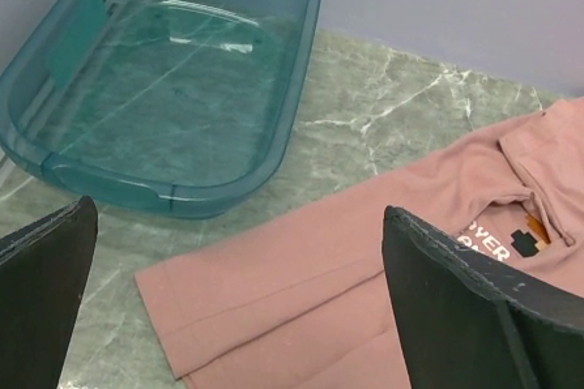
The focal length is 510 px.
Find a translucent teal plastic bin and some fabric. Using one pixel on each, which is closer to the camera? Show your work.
Translucent teal plastic bin: at (148, 98), depth ~ 55.1 cm
Fabric: at (273, 320), depth ~ 42.2 cm
Depths: 42.2 < 55.1
Answer: fabric
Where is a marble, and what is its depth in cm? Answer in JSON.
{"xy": [380, 106], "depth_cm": 59.5}
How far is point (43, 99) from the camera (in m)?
0.504
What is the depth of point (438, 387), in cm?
10.3
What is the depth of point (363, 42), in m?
0.663
